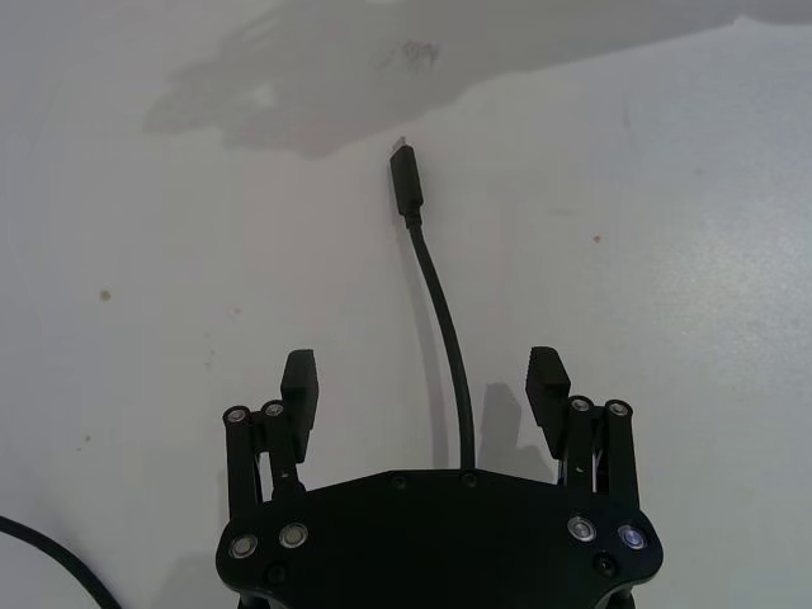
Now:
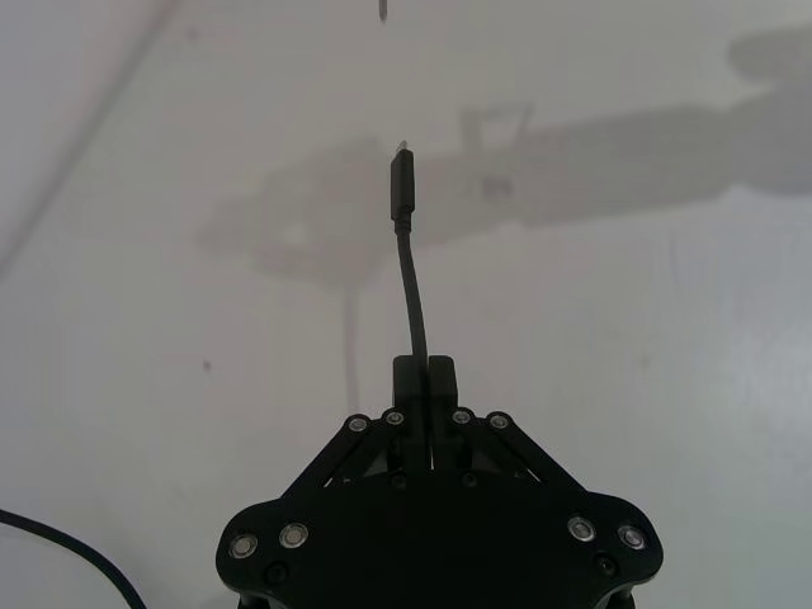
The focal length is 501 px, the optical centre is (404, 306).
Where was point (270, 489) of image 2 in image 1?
[175, 415]
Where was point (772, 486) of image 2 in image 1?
[733, 351]
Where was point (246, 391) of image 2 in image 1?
[139, 309]
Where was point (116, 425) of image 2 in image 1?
out of view
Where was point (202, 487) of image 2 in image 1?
[97, 422]
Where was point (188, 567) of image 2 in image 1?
[89, 511]
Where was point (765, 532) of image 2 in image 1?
[726, 400]
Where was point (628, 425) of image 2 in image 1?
[578, 302]
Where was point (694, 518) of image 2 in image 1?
[651, 394]
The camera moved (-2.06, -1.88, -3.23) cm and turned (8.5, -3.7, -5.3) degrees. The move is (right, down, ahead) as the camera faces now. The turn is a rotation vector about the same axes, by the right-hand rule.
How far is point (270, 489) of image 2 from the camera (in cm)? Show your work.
Match in image 1: (175, 415)
Lens distortion: small
Corrected for the turn = (175, 415) rotated by (-8.5, 3.7, 5.3) degrees = (192, 471)
Disparity in x = 192 - 270 = -78 px
Pixels from centre = 192 - 404 = -212 px
Depth = (focal length · move right - pixels from centre · move ahead) / disparity = (501 · (-2.06) - (-212) · (-3.23)) / (-78) = (-1032.06 - 684.76) / (-78) = -1716.82 / (-78) = 22.0 cm
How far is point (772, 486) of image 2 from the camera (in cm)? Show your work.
Match in image 1: (733, 351)
Lens distortion: small
Corrected for the turn = (733, 351) rotated by (-8.5, 3.7, 5.3) degrees = (783, 466)
Disparity in y = 466 - 486 = -20 px
Pixels from centre = 466 - 306 = 160 px
Depth = (focal length · move down - pixels from centre · move ahead) / disparity = (501 · (-1.88) - 160 · (-3.23)) / (-20) = (-941.88 - (-516.8)) / (-20) = -425.08 / (-20) = 21.3 cm
